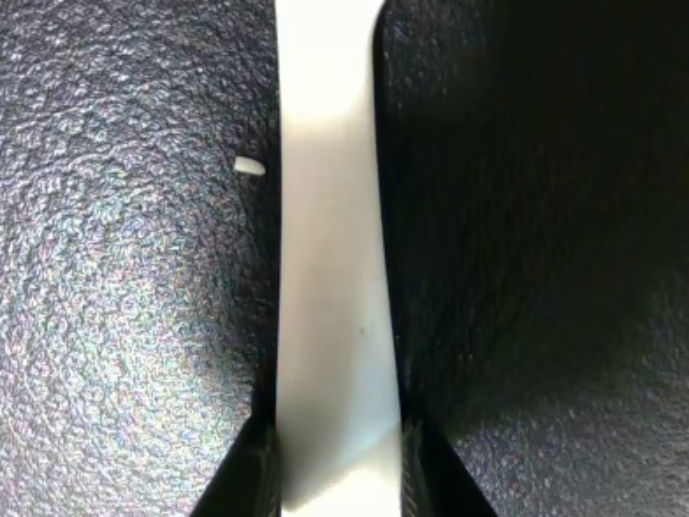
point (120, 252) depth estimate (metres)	0.09
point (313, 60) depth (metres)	0.08
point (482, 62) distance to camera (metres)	0.08
